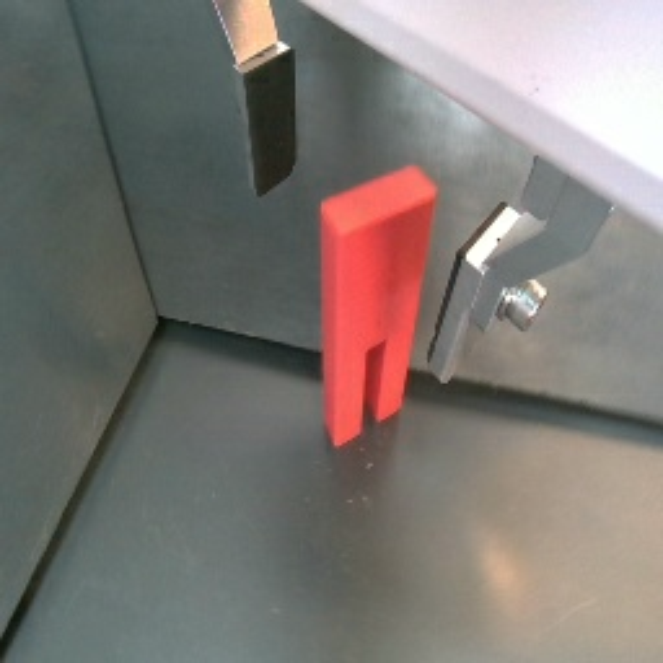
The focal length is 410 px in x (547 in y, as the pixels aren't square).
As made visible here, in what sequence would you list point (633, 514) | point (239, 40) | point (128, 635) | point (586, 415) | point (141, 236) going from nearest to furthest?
point (239, 40) < point (128, 635) < point (633, 514) < point (586, 415) < point (141, 236)

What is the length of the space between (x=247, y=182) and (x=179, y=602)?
0.529ft

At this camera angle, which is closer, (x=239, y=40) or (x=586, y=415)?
(x=239, y=40)

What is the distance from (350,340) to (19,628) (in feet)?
0.531

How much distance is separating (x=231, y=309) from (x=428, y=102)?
0.136m

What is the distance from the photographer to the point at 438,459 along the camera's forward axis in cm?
20.2

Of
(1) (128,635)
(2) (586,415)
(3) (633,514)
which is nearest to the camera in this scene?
(1) (128,635)

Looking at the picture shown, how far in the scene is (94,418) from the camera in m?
0.201

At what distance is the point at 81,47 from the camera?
24.5cm

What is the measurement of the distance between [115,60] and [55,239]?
0.094 metres

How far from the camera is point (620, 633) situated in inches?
6.38

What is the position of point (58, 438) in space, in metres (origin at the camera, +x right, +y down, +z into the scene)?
(-0.124, 0.037, 0.187)

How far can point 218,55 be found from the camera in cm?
22.9

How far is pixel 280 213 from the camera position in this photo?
0.226 m

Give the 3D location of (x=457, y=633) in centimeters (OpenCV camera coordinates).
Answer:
(5.4, 9.1, 16.3)

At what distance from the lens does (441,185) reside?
0.695 feet

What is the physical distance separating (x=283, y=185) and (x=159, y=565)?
15.5 cm

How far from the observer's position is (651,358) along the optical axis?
198mm

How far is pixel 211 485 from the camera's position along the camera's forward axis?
0.196 metres

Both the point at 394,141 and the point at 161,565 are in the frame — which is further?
the point at 394,141

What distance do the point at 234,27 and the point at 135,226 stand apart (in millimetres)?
138

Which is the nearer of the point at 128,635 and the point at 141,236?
the point at 128,635

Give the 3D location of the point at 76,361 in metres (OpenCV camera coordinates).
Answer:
(-0.123, 0.010, 0.201)
